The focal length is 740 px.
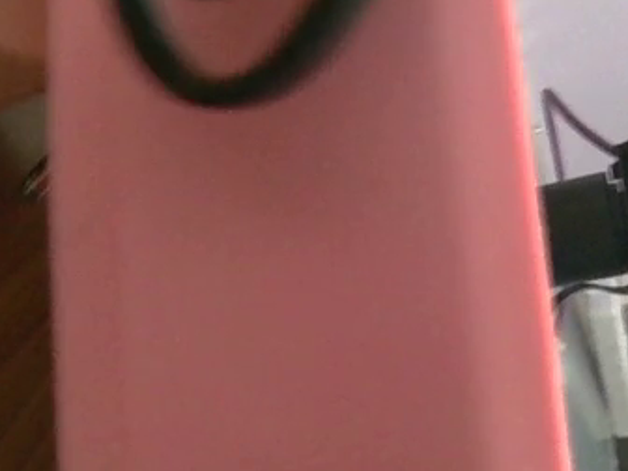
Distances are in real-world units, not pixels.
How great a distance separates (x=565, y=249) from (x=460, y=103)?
0.381m

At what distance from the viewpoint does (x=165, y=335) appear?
0.045 m

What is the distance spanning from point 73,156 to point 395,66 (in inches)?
0.80

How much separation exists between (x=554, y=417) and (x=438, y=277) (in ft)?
0.035

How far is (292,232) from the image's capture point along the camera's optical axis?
0.145 ft

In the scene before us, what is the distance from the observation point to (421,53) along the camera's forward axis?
1.70 inches

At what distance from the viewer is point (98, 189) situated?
0.151 ft

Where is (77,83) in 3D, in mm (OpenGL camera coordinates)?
(-14, 9, -47)

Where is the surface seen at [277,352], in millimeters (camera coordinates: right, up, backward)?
(-2, -7, -44)

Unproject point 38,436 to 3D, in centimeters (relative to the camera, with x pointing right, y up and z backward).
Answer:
(-3.7, -2.7, -9.9)

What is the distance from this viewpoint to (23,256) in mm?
104

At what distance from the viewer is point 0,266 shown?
10.1 cm

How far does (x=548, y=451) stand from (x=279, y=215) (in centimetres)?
2.1

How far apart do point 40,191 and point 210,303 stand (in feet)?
0.243

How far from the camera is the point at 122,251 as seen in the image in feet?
0.149

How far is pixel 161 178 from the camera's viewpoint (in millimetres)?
45

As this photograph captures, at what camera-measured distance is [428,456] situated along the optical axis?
41mm
